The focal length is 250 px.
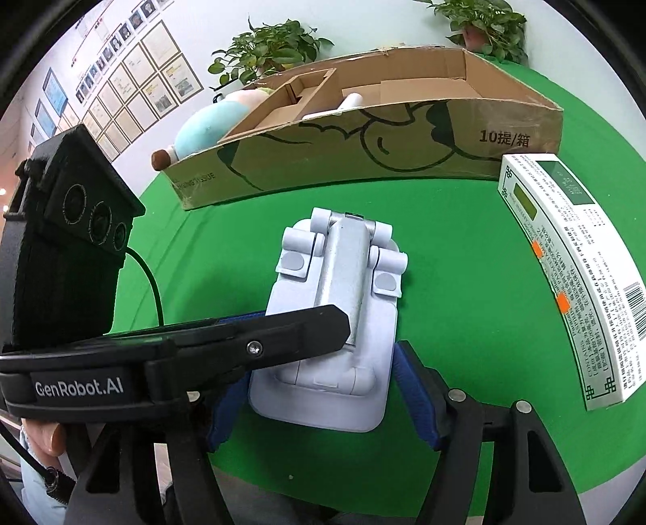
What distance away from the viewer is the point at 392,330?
0.395ft

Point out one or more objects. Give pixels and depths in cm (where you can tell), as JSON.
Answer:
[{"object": "stand", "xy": [339, 319], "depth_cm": 9.9}, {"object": "box", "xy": [403, 150], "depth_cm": 16.8}, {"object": "plush toy", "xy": [209, 125], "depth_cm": 20.3}, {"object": "green table", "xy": [464, 283], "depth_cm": 13.2}, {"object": "carton", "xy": [565, 266]}]

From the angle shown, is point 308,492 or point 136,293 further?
point 136,293

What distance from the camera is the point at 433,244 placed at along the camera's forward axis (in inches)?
6.04

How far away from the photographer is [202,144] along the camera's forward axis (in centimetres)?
20.8

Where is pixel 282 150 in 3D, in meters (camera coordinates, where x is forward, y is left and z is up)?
(0.189, 0.034, 0.110)

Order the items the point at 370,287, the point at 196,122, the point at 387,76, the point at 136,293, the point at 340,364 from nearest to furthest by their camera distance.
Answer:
the point at 340,364
the point at 370,287
the point at 196,122
the point at 136,293
the point at 387,76

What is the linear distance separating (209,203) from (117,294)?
0.624 ft

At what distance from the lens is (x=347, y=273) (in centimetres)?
11.5

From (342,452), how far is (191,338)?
0.096m

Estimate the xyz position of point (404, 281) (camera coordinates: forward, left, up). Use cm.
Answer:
(14.6, -5.0, -0.1)

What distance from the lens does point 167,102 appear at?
111.9cm

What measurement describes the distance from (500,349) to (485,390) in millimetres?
24

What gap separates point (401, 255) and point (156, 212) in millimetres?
411

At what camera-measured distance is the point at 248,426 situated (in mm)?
126

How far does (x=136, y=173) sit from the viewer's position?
1747mm

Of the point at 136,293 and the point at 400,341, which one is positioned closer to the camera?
the point at 400,341

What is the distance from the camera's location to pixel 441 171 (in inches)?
6.92
